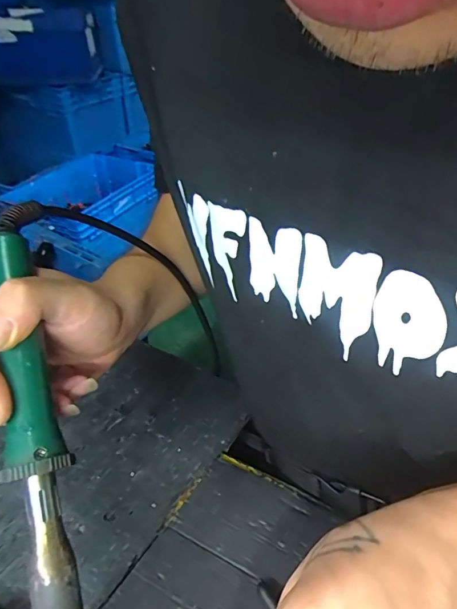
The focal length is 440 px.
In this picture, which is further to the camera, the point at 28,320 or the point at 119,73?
the point at 119,73

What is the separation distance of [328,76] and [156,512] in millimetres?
292

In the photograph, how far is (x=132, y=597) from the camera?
0.273 m

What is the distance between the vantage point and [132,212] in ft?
6.317

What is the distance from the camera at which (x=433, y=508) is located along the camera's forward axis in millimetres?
182

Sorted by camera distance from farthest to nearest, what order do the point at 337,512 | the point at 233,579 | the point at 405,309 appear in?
the point at 337,512
the point at 233,579
the point at 405,309

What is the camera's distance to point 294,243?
219 mm

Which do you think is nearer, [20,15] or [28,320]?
[28,320]

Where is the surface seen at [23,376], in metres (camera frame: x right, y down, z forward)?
(-0.099, 0.036, 0.223)

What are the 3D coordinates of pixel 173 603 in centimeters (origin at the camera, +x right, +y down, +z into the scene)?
(-3.3, 18.5, 26.8)

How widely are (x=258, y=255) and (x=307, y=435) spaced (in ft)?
0.440

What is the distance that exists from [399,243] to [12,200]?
203.5cm

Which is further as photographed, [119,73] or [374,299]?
[119,73]

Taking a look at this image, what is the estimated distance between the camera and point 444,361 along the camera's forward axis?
185mm

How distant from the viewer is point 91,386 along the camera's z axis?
0.869ft

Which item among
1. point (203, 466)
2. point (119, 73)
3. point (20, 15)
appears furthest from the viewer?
point (119, 73)

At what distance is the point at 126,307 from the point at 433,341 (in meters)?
0.187

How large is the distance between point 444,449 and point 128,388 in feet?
0.921

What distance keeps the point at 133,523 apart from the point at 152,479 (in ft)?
0.116

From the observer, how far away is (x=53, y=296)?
0.226 metres

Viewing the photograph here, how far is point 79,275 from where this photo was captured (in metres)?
0.860

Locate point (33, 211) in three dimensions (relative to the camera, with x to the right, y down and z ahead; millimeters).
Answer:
(-110, -53, 266)

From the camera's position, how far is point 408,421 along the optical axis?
220 mm
